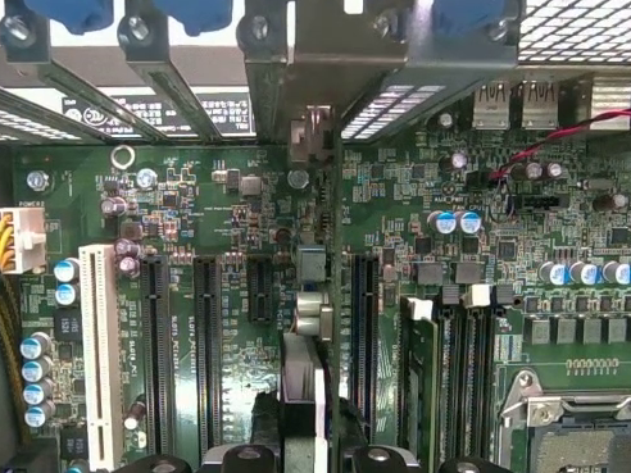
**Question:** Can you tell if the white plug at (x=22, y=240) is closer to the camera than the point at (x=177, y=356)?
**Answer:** Yes.

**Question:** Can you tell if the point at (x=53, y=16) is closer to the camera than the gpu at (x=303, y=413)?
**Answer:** Yes.

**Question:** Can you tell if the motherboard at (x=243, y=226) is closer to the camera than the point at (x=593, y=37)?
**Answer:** No.

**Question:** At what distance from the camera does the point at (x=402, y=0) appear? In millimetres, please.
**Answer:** Measured from the camera, the point at (x=402, y=0) is 86 millimetres away.

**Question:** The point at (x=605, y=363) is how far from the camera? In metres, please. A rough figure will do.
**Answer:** The camera is separated from the point at (x=605, y=363) by 0.21 metres.

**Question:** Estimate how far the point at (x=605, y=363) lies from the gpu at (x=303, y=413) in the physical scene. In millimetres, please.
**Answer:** In the real scene, the gpu at (x=303, y=413) and the point at (x=605, y=363) are separated by 150 millimetres, point to point.

